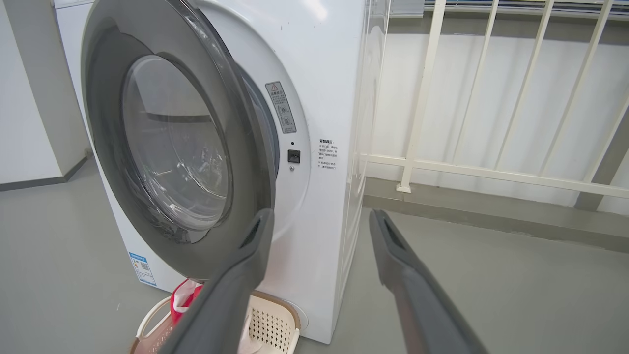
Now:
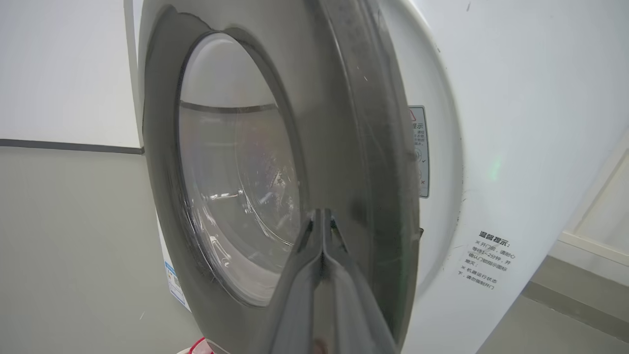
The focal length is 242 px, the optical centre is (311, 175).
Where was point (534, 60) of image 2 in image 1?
[313, 50]
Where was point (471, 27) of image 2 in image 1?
[286, 38]
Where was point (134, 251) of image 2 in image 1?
[90, 266]
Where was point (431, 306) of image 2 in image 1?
[314, 193]
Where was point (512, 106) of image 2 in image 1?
[312, 73]
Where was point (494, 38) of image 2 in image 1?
[296, 42]
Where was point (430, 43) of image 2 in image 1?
[271, 47]
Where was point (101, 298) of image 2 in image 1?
[71, 308]
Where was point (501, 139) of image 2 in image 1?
[312, 89]
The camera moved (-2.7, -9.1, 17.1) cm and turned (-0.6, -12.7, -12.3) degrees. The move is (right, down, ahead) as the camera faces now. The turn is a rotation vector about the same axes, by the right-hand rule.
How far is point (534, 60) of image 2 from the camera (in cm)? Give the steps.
In image 1: (313, 50)
Lens distortion: too large to triangulate
Depth by eye ~ 14.3 cm
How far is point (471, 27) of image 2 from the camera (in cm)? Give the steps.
In image 1: (286, 38)
Lens distortion: small
Without the rotation = (286, 38) rotated by (0.6, 12.7, 12.3) degrees = (370, 36)
Parallax in x = 370 - 471 = -101 px
Pixels from centre = 370 - 311 = 59 px
Depth = (focal length * move right - pixels from centre * move ahead) / parallax = (242 * (-2.7) - 59 * 17.1) / (-101) = (-653.4 - 1008.9) / (-101) = -1662.3 / (-101) = 16.5 cm
